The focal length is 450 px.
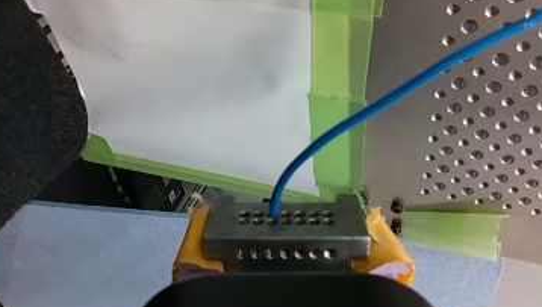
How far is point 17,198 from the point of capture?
46.4 cm

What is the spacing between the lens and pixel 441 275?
440 mm

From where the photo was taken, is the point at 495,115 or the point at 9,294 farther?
the point at 9,294

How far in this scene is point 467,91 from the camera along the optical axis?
0.287 metres

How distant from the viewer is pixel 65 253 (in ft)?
1.770

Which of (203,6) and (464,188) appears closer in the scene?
(203,6)

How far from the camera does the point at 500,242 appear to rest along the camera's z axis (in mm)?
378

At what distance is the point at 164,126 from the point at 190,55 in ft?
0.332

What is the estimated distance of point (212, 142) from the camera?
428 mm

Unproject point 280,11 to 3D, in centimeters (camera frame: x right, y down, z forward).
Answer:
(0.6, -9.2, 29.6)

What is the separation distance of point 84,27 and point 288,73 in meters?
0.197

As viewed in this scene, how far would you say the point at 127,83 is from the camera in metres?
0.425

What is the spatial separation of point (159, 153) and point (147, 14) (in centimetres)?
16.4

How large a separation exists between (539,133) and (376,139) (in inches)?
4.21

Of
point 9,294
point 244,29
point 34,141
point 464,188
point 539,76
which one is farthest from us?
point 9,294

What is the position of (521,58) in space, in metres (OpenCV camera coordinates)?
(0.142, -0.054, 0.259)

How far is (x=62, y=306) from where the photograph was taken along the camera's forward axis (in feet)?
2.057
